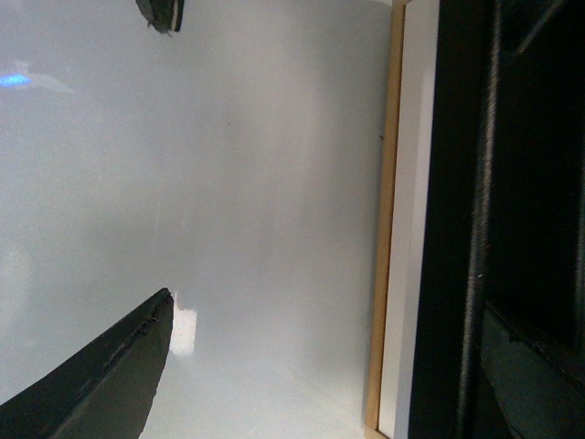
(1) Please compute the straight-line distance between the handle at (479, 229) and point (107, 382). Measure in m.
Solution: Roughly 0.088 meters.
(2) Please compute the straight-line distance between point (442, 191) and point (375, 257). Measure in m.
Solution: Roughly 0.198 meters.
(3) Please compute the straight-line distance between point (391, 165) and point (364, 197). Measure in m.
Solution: Roughly 0.031 meters.
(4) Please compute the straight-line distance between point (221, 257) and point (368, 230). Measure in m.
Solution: Roughly 0.121 meters.
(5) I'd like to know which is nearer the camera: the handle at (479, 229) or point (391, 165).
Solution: The handle at (479, 229) is closer.
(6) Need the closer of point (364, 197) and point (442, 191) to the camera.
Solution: Point (442, 191) is closer.
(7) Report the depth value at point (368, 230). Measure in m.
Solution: 0.283 meters.
